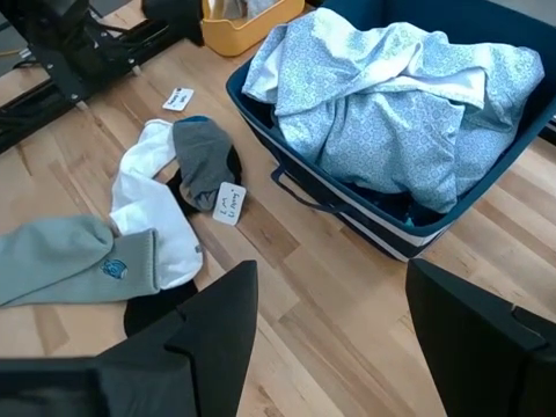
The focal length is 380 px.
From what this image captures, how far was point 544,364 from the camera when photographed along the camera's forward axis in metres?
0.051

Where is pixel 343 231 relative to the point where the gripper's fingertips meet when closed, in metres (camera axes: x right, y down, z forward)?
(0.062, 0.008, 0.341)

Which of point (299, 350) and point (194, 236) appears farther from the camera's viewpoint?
point (194, 236)

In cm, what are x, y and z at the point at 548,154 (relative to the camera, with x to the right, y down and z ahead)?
(33.9, -6.8, 44.6)

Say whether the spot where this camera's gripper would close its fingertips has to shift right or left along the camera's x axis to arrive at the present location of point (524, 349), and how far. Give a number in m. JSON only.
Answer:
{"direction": "right", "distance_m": 0.021}

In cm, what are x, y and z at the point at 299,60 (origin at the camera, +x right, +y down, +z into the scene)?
(2.4, -15.7, 39.9)

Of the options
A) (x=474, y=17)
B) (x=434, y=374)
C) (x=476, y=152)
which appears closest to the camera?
(x=434, y=374)

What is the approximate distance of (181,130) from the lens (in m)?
0.552

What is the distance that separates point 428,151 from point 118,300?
386mm

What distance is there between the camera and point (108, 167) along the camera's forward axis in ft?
1.867

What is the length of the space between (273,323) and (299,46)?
0.301m

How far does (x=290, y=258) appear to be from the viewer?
1.462 ft

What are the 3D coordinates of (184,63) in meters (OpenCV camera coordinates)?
(-0.160, -0.251, 0.657)

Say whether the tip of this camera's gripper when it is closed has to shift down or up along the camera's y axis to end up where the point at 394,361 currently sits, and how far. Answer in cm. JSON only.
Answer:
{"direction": "down", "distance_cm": 13.6}

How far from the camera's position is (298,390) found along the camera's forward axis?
1.229 ft

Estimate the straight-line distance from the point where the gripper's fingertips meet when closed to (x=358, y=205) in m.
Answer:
0.229

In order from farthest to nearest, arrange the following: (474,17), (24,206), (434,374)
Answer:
(24,206) → (474,17) → (434,374)

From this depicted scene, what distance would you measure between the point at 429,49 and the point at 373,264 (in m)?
0.244

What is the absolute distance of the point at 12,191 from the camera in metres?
0.581

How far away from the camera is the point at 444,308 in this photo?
8.0 centimetres

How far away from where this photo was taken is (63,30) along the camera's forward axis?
55.0 cm

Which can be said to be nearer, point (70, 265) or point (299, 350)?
point (299, 350)

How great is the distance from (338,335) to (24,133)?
23.13 inches

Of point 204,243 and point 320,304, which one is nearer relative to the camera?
point 320,304

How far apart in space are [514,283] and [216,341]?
41.5cm

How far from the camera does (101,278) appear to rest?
47.1 centimetres

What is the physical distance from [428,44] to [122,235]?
43.6 cm
